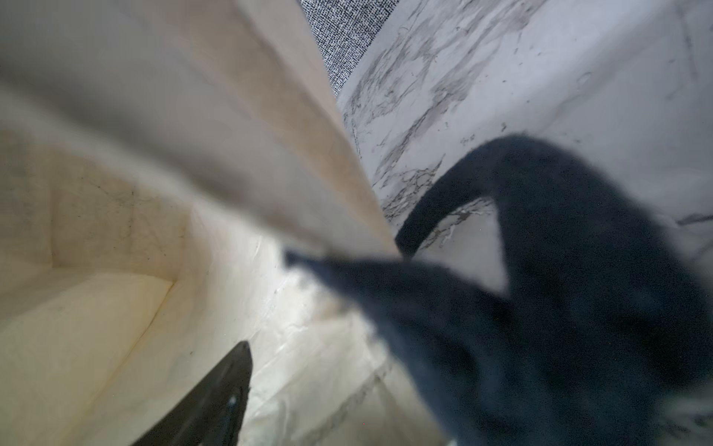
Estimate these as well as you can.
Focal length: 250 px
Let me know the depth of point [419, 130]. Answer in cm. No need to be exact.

Approximately 22 cm.

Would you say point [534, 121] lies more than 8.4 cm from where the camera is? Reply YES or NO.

YES.

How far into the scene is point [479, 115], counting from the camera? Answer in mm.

It's about 162 mm away.

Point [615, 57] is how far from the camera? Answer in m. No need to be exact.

Around 0.10 m.

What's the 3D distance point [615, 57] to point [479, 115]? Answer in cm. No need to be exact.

About 6 cm, straight-line.

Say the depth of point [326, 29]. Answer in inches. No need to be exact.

16 in or so.

